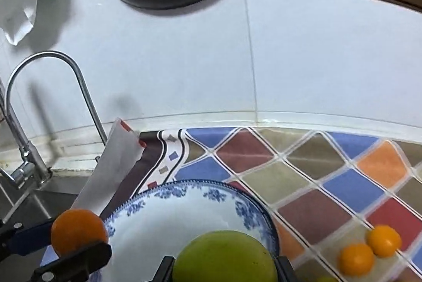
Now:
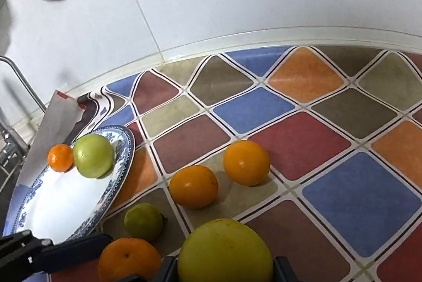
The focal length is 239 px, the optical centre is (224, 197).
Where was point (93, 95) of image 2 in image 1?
[165, 136]
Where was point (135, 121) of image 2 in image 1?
[234, 179]
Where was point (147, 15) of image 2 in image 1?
[256, 71]
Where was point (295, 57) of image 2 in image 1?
[381, 148]
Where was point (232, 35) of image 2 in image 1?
[329, 115]
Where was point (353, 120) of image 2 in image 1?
out of view
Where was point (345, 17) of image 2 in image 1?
[414, 118]
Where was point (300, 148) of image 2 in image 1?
[400, 228]
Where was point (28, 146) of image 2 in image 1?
[48, 170]
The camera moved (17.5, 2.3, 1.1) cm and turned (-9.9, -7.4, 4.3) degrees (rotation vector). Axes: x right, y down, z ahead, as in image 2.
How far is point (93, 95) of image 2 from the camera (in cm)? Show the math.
In image 1: (165, 136)
Lens distortion: too large to triangulate
Depth ≈ 35.1 cm
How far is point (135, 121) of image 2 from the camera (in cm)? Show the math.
In image 1: (234, 179)
Lens distortion: too large to triangulate
Depth ≈ 30.2 cm
